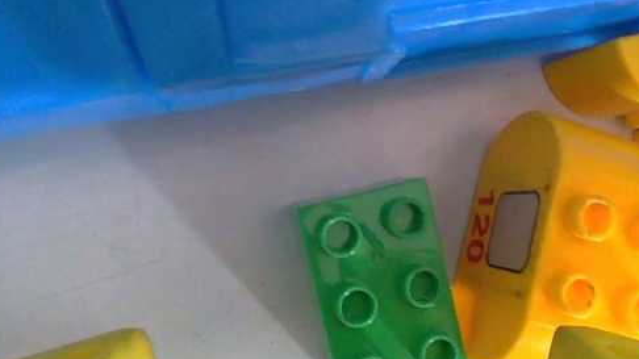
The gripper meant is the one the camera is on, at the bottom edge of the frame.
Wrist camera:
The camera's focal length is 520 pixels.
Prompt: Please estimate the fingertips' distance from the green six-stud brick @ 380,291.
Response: The green six-stud brick @ 380,291 is located 1.1 inches from the end effector's fingertips.

